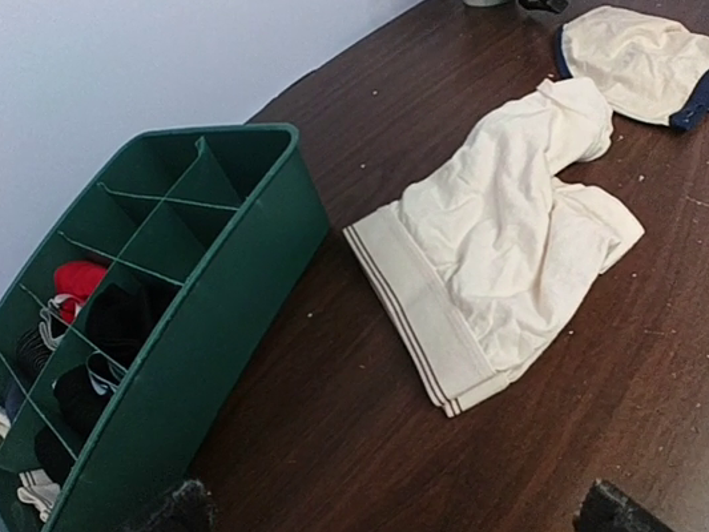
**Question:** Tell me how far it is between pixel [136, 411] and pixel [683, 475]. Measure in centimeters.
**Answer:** Estimated: 26.8 cm.

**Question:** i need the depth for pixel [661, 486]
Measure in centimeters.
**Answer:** That's 15.3 cm.

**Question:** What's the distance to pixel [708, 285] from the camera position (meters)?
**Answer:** Maybe 0.200 m.

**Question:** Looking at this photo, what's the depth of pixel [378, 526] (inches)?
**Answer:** 7.6 in from the camera.

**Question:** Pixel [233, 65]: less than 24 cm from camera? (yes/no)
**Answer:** no

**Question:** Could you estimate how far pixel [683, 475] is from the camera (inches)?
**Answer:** Roughly 6.0 in from the viewpoint.

